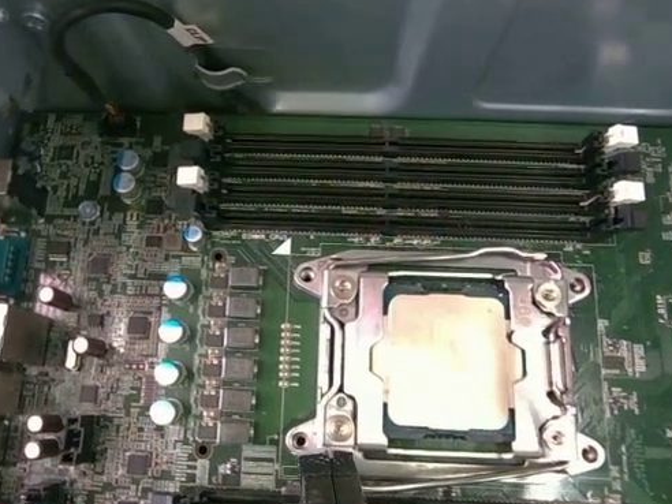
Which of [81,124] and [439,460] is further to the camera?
[81,124]

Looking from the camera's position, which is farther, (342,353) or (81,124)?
(81,124)

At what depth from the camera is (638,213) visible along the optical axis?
18.4 cm

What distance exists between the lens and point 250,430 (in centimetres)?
17.4

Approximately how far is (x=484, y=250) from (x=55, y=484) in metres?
0.162

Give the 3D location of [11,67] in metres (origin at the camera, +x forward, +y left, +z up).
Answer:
(0.152, 0.095, 0.054)

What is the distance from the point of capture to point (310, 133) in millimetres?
205

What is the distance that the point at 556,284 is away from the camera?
189mm

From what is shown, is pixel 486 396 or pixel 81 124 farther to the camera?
pixel 81 124

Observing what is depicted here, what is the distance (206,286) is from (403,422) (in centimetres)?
8.1

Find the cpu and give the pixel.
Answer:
[448, 359]

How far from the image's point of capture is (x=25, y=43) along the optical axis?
15.7 cm

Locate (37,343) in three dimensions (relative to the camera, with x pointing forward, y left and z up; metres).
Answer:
(0.175, 0.101, -0.031)

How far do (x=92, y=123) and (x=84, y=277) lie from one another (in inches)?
2.42

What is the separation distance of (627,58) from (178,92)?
0.493ft

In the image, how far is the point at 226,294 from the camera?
187 millimetres

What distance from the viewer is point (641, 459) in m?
0.180

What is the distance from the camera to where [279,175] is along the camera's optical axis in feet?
0.647
